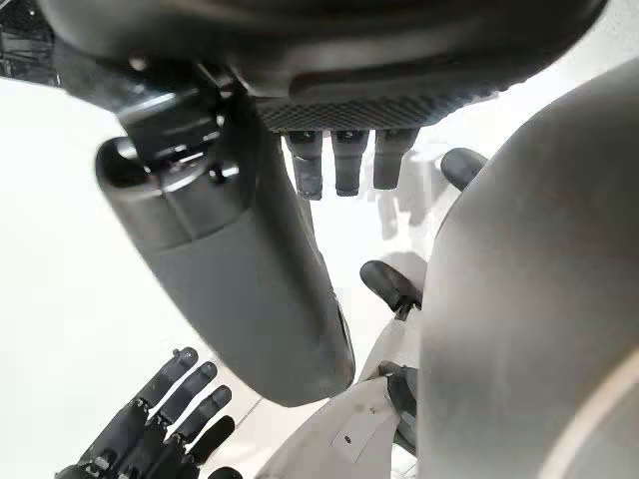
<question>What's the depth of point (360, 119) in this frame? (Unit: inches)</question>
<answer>2.8</answer>
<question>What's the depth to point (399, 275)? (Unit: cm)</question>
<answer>63.3</answer>
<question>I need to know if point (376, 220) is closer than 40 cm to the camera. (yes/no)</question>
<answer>no</answer>
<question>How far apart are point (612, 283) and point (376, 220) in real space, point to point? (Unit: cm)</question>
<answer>56.8</answer>
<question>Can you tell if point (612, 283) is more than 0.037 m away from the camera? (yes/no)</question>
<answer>yes</answer>
